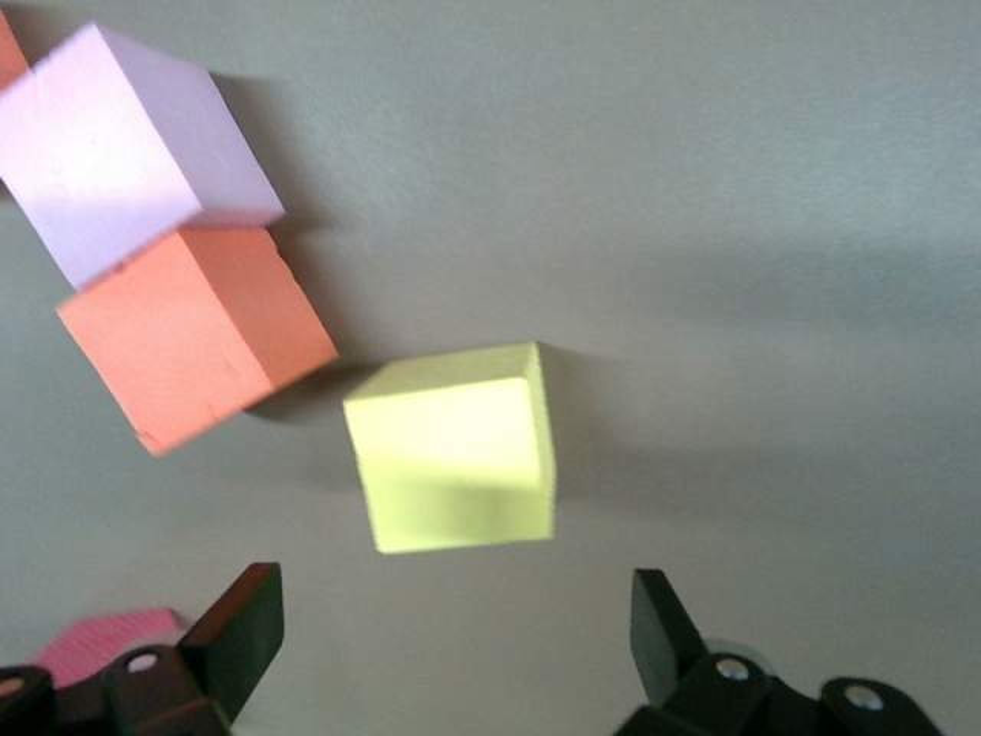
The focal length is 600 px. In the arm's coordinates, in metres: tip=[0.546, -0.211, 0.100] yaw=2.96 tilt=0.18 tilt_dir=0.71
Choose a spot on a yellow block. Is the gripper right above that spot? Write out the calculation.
Yellow block: at (456, 448)
Where the gripper would land: (480, 522)
Offset right in the picture ≈ -0.007 m
Offset up in the picture ≈ 0.027 m
Picture right, in the arm's axes = (cos(yaw), sin(yaw)) = (cos(2.96), sin(2.96)) = (-0.984, 0.181)
Picture up, in the arm's axes = (-sin(yaw), cos(yaw)) = (-0.181, -0.984)
Move = offset right × picture right + offset up × picture up = -0.007 × (-0.984, 0.181) + 0.027 × (-0.181, -0.984) = (0.002, -0.028) m
Goal = tip + move = (0.546, -0.211) + (0.002, -0.028) = (0.548, -0.239) m
Distance to move = √(0.002² + (-0.028)²) = 0.028 m
Lined up (within 0.02 m)? 0.028 ≥ 0.02, so no
